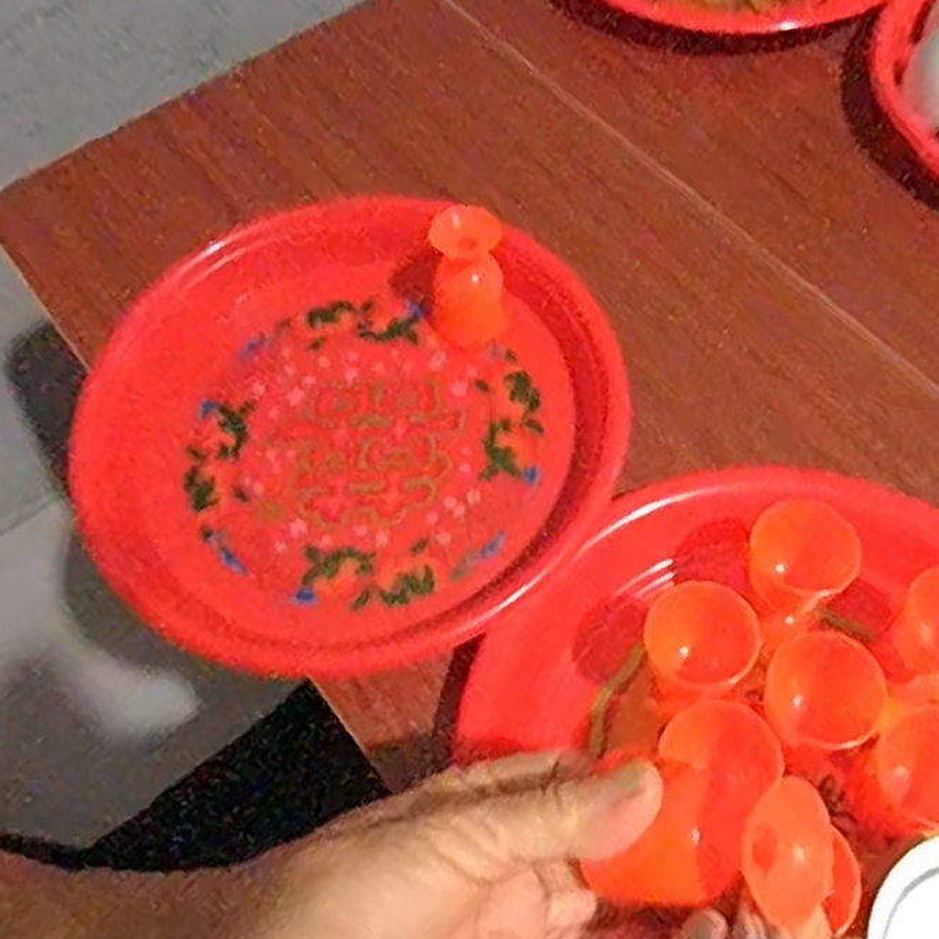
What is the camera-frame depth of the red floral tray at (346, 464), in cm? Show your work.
Opposite edges: (70, 436), (630, 436)
Physical size across the view ≈ 26.7 cm
Size in the image = 630 - 70 = 560 px
Focal length ≈ 930 px
Distance from the camera = focal length * physical size / size in the image = 930 * 26.7 / 560 = 44.3 cm
